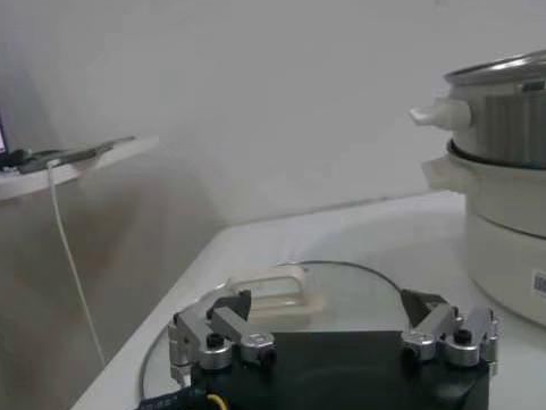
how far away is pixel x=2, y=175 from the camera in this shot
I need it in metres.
0.477 metres

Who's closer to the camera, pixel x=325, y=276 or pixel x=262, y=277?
Pixel x=262, y=277

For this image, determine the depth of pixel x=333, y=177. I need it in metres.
0.718 metres

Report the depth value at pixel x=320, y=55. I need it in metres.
0.654 metres

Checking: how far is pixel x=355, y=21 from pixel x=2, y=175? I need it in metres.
0.561 metres

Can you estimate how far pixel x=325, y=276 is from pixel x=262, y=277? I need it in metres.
0.131 metres

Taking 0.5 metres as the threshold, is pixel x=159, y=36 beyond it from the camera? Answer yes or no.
Yes

